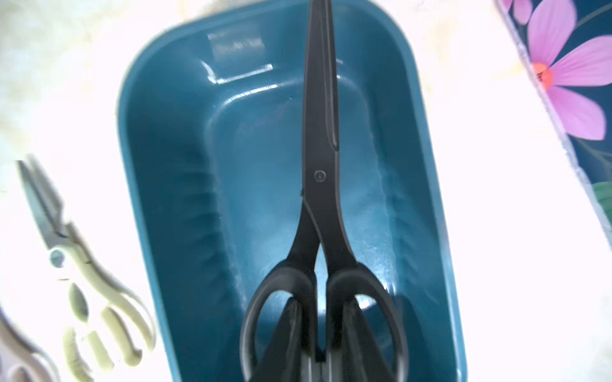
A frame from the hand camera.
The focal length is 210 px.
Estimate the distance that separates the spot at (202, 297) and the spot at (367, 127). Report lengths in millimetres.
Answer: Roughly 173 mm.
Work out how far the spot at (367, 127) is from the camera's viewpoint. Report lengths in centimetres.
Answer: Roughly 17.4 cm.
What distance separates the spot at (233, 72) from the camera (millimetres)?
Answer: Roughly 160 mm.
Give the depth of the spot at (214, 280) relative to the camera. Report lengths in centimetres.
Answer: Roughly 16.7 cm.
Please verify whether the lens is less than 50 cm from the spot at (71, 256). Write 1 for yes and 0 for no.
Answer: 1
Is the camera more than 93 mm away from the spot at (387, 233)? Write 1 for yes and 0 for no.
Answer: 1
